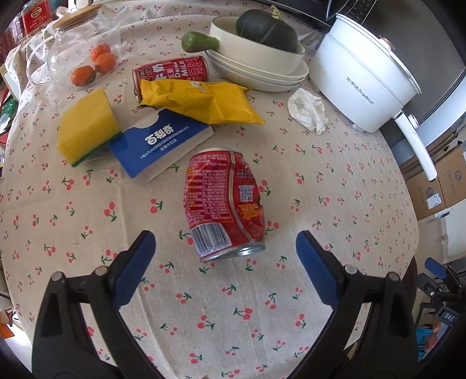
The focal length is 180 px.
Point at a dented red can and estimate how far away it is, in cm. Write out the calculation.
Location: (224, 211)
Edges: (210, 148), (234, 256)
Apparent span = √((234 − 210)² + (256 − 148)²) = 111 px
Actual span ≈ 7.9 cm
Depth = focal length × actual span / apparent span = 180 × 7.9 / 111 = 12.8 cm
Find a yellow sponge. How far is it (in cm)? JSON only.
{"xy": [88, 125], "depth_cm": 11.3}
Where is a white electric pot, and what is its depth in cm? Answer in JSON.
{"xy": [355, 67], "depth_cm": 18.9}
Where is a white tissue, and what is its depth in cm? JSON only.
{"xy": [306, 108], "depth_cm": 21.8}
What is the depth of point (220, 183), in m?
0.130
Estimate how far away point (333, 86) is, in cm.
24.5
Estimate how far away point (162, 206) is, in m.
0.151
